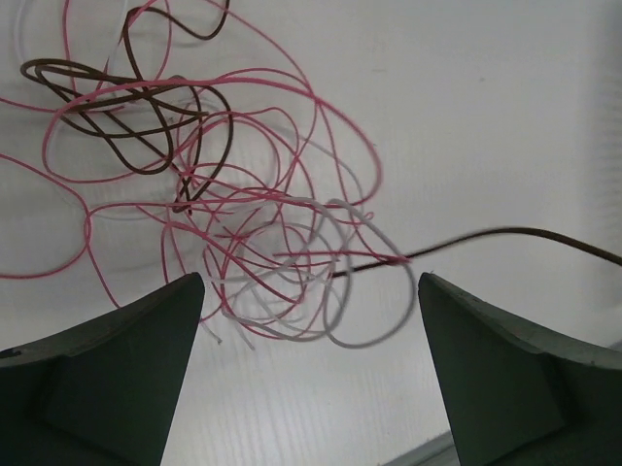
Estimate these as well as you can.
Q1. Between the point at column 575, row 187 and the point at column 212, row 450, which is at greater depth?
A1. the point at column 575, row 187

Q2. Estimate how far from the lens the point at column 145, row 231 is.
A2. around 19.6 cm

Q3. Determine whether the point at column 570, row 232 is positioned at a distance of less than 20 cm from the camera. Yes or no?
A3. no

Q4. What distance separates the point at column 192, row 45 from the camera?
A4. around 19.3 cm

Q5. From this vantage point, how far off is the point at column 549, row 430?
A5. around 6.7 cm

Q6. The point at column 570, row 232 to the point at column 212, row 450, how far?
A6. around 34.0 cm

Q7. depth of the point at column 51, row 67
A7. around 17.1 cm

